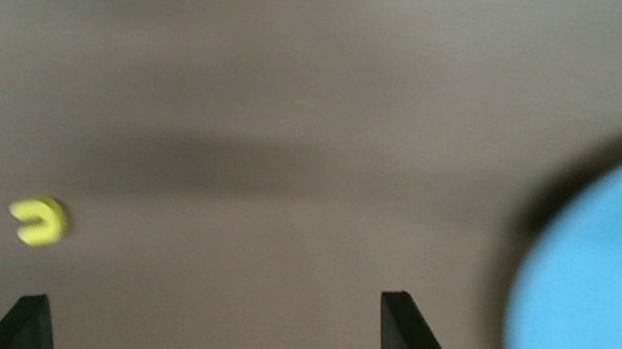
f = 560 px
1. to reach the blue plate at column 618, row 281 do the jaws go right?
Yes
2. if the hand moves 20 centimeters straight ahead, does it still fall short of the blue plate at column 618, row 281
No
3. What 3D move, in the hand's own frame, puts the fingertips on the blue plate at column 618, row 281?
18.8 centimeters to the right, then 4.1 centimeters down, then 9.8 centimeters forward
